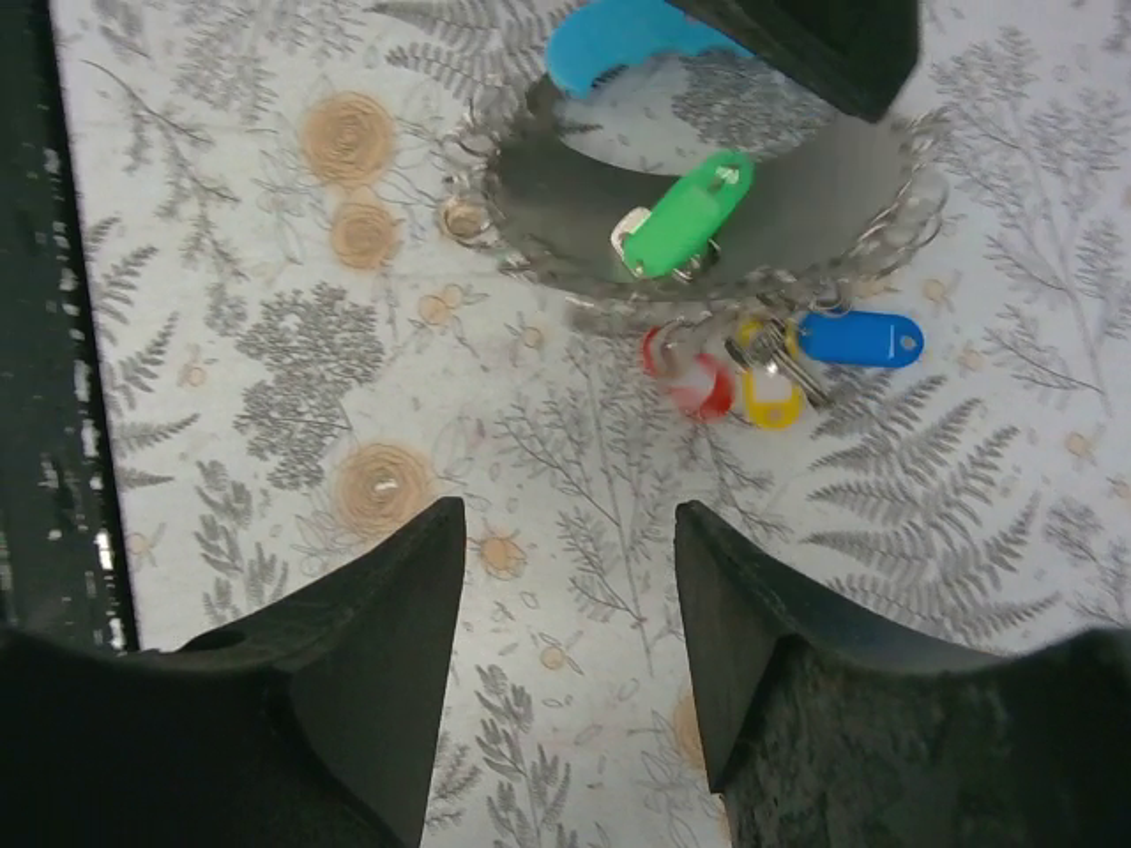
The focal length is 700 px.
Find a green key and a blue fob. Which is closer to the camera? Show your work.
Green key: pixel (700, 202), depth ≈ 24.2 cm
Blue fob: pixel (870, 340), depth ≈ 27.7 cm
Compare the depths: 24.2 < 27.7
Closer to the camera: green key
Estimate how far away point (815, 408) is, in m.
0.29
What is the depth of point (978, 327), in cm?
28.8
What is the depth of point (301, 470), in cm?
28.5
